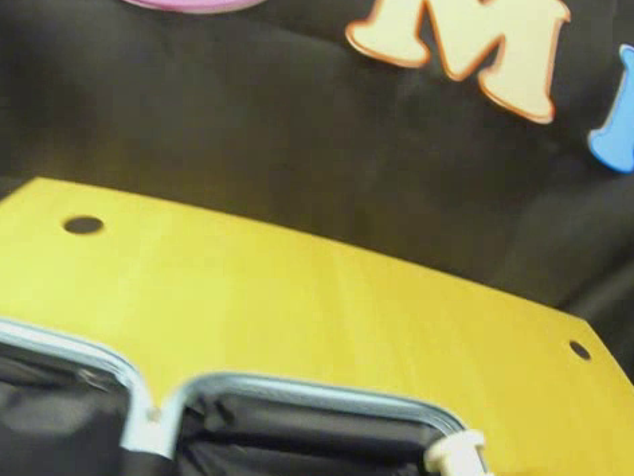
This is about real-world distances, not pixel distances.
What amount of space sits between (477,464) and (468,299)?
18.67 inches

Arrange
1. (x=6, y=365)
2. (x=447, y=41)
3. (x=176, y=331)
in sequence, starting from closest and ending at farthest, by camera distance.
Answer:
(x=6, y=365) → (x=176, y=331) → (x=447, y=41)

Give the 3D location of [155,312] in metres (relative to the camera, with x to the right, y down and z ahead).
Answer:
(-0.163, 0.083, 0.406)

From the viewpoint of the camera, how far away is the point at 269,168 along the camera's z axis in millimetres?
633

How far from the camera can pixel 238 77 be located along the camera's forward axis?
551 millimetres

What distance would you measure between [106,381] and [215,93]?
0.464 metres

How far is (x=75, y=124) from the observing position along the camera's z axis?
1.810 feet

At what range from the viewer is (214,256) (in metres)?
0.545

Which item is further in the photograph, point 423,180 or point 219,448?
point 423,180

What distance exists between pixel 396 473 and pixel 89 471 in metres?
0.232

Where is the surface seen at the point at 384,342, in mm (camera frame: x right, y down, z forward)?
(84, 137, 498)

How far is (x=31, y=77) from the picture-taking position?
0.495 metres

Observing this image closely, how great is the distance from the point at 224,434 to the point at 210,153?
0.466 m

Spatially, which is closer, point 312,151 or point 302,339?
point 302,339

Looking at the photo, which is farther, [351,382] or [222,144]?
[222,144]

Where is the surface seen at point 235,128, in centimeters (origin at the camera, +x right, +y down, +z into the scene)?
(-10.8, -18.1, 59.2)

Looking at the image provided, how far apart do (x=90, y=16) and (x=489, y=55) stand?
560 millimetres

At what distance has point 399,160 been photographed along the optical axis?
64.7 cm

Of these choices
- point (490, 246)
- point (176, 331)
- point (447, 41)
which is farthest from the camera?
point (490, 246)

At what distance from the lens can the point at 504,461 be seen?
1.209ft

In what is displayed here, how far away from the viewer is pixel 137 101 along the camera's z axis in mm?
549

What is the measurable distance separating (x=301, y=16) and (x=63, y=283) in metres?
0.483

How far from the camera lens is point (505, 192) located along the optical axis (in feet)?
2.290
